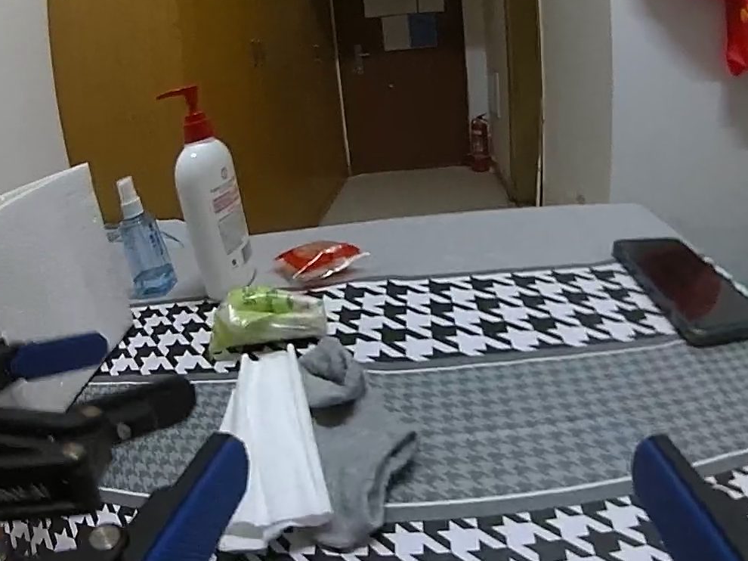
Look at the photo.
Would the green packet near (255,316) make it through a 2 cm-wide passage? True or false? false
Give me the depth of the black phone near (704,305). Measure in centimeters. 31.3 cm
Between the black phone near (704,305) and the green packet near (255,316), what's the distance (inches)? 13.1 in
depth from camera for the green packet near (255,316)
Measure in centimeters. 31.2 cm
